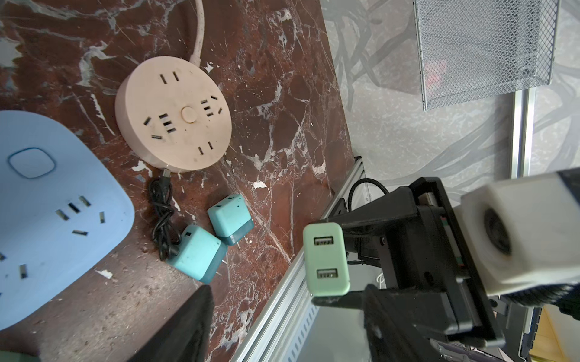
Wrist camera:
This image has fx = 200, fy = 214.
- If the green USB charger at pixel (325,254) is dragged toward the round pink power strip at pixel (172,111), which side of the green USB charger at pixel (325,254) trails, left or right?
- Right.
- If I put my fingers on the left side of the round pink power strip at pixel (172,111), from the camera's view, are they between the round pink power strip at pixel (172,111) and the green USB charger at pixel (325,254)?
- No.
- Sliding a ruler held flat across the picture from its bottom edge upward, which of the round pink power strip at pixel (172,111) or the green USB charger at pixel (325,254) does the ruler reach first?
- The green USB charger.
- If the gripper always grabs whichever remaining object is closest to the camera, would it grab the round pink power strip at pixel (172,111) earlier than the green USB charger at pixel (325,254)?
- No.
